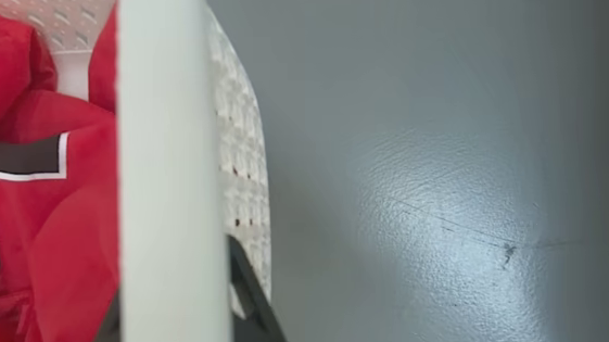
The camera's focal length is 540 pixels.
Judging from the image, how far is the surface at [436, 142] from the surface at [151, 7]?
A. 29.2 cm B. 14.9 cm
B.
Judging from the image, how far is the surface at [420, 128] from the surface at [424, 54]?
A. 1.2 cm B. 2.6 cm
B.
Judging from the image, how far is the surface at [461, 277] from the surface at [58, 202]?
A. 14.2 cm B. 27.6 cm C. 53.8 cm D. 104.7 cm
A.
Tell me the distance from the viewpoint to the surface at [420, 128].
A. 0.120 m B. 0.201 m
B.
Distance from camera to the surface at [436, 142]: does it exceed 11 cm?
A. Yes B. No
A.
